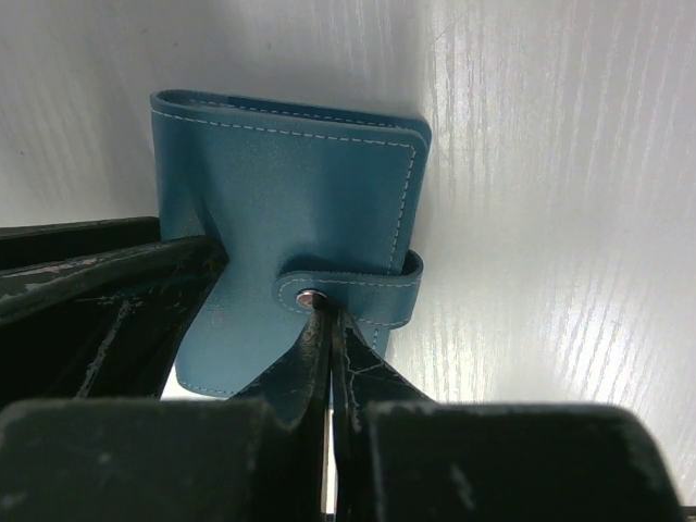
**Can you tell if the surface at 198,46 is more than 20 centimetres away from the camera?
[A] No [B] Yes**
[A] No

**Distance from camera: which is greater, the surface at 487,84 or the surface at 86,332?
[A] the surface at 487,84 [B] the surface at 86,332**
[A] the surface at 487,84

**Pick the nearer of the surface at 54,333 and the surface at 456,216.
[A] the surface at 54,333 [B] the surface at 456,216**
[A] the surface at 54,333

**How far from the camera would you say the surface at 248,338 is?
[A] 15.8 centimetres [B] 28.1 centimetres**
[A] 15.8 centimetres

**what depth is the surface at 491,115 at
[A] 13.2 centimetres [B] 50.7 centimetres [C] 20.6 centimetres [D] 32.4 centimetres**
[A] 13.2 centimetres

**Estimate the true distance between the surface at 248,338 and the surface at 86,332.
[A] 6.0 centimetres [B] 11.0 centimetres**
[A] 6.0 centimetres

**how far is the surface at 491,115 from the surface at 198,46 in real life
[A] 2.8 centimetres [B] 4.8 centimetres [C] 8.2 centimetres**
[C] 8.2 centimetres

